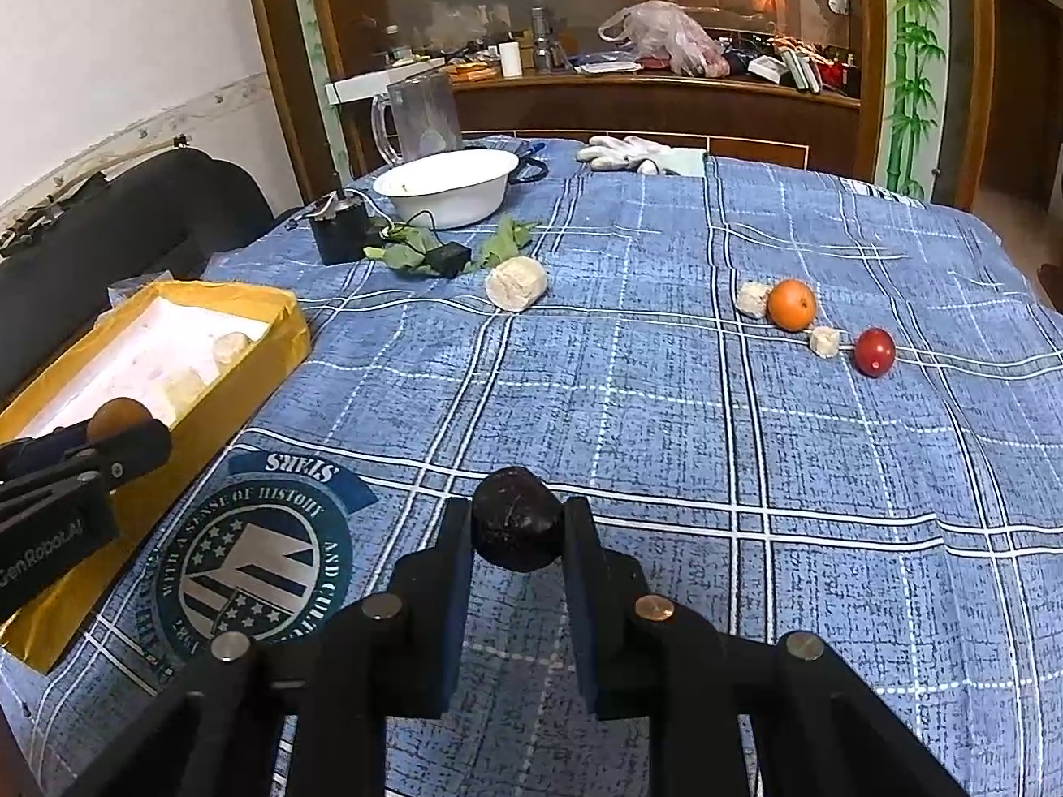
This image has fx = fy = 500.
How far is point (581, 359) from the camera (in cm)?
30.4
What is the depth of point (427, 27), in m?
1.065
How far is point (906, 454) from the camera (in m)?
0.211
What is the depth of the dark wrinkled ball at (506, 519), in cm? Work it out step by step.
True size ≈ 2.1 cm
Endpoints: (471, 519), (563, 519)
Apparent size = 563 - 471 = 92 px
Distance = focal length · true size / apparent size = 500 · 2.1 / 92 = 11.4 cm
